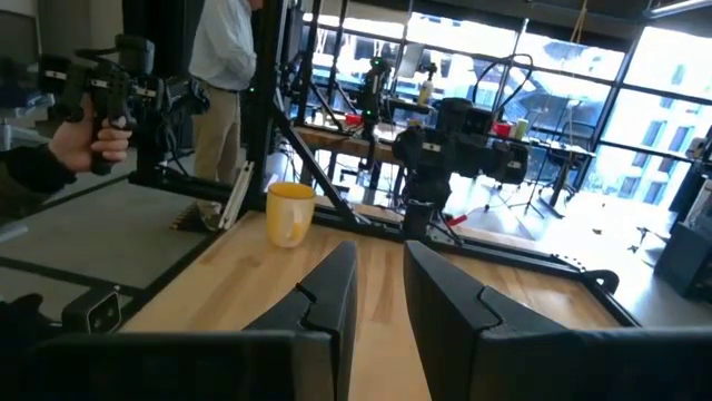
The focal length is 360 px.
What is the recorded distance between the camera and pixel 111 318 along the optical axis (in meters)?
0.39

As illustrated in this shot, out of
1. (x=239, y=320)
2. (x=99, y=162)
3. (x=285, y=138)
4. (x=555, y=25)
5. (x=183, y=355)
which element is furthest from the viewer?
(x=555, y=25)

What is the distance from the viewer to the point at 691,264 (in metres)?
2.72

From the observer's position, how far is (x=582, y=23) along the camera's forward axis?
148.87 inches

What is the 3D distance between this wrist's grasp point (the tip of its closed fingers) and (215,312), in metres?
0.42

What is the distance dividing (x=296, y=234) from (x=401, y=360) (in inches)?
11.22

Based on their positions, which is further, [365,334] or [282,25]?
[282,25]

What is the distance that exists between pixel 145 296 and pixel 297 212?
255mm

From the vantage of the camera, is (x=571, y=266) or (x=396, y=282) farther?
(x=571, y=266)

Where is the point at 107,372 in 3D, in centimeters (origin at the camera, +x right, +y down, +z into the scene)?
(-2.3, 1.6, 3.4)

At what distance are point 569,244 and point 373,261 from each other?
127.84 inches

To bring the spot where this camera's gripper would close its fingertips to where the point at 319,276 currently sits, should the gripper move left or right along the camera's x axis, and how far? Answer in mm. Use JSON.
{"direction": "left", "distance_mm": 18}

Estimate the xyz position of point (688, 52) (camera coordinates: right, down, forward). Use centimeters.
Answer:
(344.2, -149.5, 371.3)

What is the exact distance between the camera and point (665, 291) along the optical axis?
8.986 feet

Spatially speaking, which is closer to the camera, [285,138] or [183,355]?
[183,355]

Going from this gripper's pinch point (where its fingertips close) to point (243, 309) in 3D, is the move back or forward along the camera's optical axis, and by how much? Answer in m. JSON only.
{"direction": "forward", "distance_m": 0.375}

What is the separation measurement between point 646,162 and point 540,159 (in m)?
1.19

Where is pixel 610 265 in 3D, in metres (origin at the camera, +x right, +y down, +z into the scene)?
(2.136, 0.561, 3.001)

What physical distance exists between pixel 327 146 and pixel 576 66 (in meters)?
3.62

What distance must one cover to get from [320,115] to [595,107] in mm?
3431

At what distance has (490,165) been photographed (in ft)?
1.88

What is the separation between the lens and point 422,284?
90 mm

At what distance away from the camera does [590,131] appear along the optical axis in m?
4.09

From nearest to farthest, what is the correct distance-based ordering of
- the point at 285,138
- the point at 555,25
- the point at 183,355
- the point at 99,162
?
the point at 183,355, the point at 99,162, the point at 285,138, the point at 555,25

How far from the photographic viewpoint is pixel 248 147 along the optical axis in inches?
28.94

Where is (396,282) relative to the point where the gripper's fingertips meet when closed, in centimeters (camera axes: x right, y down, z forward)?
(6.2, 12.5, 51.4)

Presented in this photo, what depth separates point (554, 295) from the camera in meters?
0.68
